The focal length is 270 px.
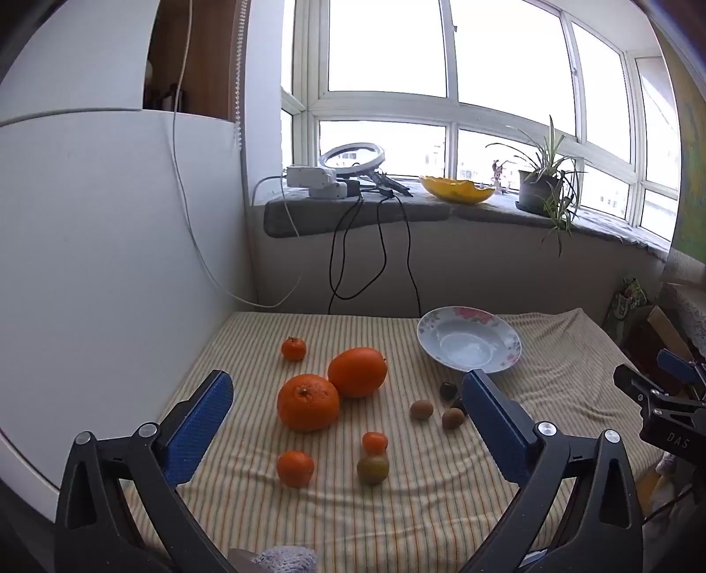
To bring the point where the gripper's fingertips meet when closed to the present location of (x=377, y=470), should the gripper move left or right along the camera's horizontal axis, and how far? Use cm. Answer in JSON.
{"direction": "right", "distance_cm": 2.9}

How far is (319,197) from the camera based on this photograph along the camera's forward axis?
608 mm

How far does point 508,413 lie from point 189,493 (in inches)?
11.98

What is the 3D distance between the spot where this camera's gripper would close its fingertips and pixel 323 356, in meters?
0.295

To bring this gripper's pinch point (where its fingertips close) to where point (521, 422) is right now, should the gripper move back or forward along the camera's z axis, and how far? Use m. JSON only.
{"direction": "back", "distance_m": 0.066}

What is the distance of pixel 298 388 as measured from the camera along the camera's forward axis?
0.288 m

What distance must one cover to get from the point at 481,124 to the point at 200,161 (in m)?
1.318

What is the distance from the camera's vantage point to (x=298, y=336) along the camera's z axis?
460mm

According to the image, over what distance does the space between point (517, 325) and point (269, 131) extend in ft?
2.589

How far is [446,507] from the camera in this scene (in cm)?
19.2

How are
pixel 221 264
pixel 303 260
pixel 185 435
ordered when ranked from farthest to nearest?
pixel 303 260 > pixel 221 264 > pixel 185 435

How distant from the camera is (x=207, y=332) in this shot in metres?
0.437

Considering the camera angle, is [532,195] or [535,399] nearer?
[535,399]

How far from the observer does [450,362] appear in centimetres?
38.3

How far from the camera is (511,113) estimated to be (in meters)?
1.036

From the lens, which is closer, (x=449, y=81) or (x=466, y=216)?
(x=466, y=216)

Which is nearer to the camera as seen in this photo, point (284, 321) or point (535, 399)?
point (535, 399)

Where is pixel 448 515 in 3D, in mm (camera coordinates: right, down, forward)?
(98, 217, 184)

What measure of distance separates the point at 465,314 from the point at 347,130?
112.1cm

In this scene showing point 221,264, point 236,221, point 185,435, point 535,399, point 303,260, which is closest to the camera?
point 185,435

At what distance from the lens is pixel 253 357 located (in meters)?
0.409

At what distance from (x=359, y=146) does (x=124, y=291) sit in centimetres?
98.0

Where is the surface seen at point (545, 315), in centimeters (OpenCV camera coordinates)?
(43.6, 4.9, 48.3)

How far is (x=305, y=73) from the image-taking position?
97.8 cm

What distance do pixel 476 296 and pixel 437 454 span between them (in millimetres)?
490

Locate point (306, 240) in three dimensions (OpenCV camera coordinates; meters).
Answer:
(-0.094, -0.119, 0.604)

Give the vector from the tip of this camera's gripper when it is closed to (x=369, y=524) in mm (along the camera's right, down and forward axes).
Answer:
(21, 182, 54)
